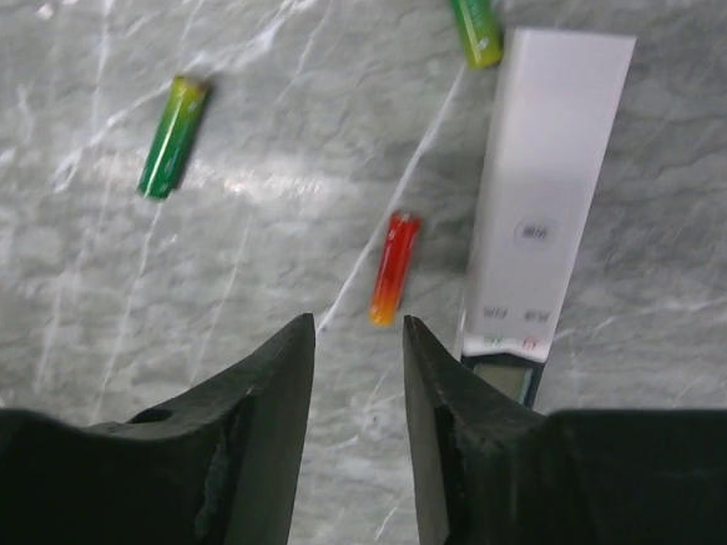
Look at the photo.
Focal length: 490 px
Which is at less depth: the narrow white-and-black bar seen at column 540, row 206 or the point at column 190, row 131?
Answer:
the narrow white-and-black bar seen at column 540, row 206
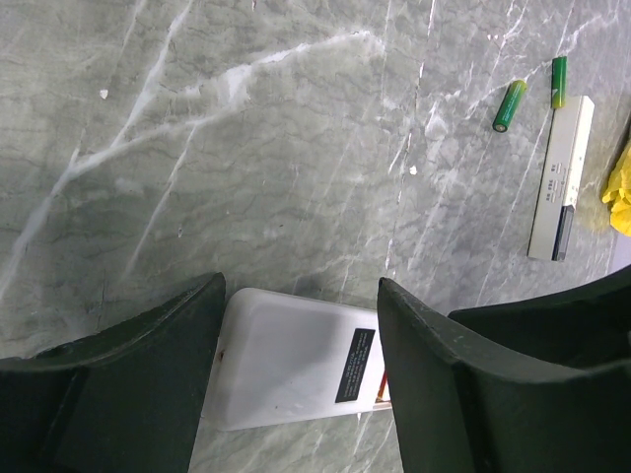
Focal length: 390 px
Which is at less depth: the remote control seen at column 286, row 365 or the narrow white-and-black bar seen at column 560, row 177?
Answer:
the remote control
